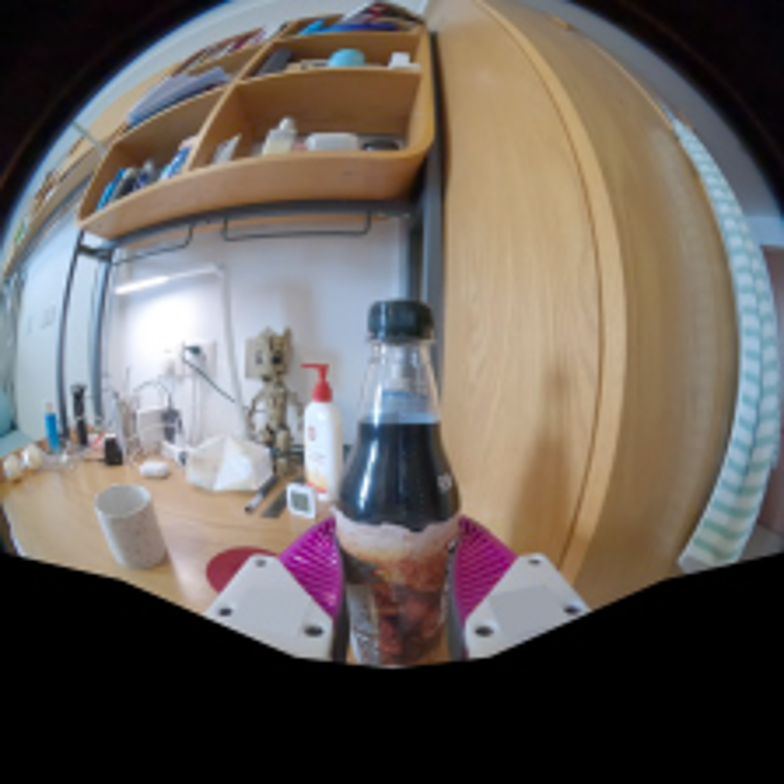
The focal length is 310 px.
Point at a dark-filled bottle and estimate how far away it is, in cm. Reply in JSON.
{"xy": [397, 502], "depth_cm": 9.7}
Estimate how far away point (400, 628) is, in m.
0.104
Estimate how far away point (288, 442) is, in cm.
52.9
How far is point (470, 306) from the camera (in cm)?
35.2
